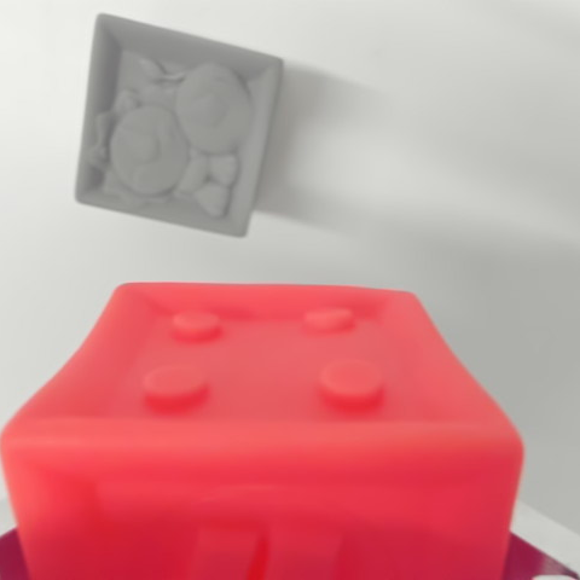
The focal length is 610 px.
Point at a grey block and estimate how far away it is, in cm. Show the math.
Pixel: (180, 103)
Edges: (153, 217), (191, 35)
Span in pixels = sqrt((191 - 153)**2 + (217 - 35)**2) = 186 px
Physical span ~ 5.3 cm
Depth = focal length * physical span / span in pixels = 610 * 5.3 / 186 = 17.4 cm
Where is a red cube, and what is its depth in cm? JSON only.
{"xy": [232, 431], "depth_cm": 6.7}
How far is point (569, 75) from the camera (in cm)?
22.2
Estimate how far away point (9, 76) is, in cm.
22.3
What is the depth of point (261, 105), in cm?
17.9
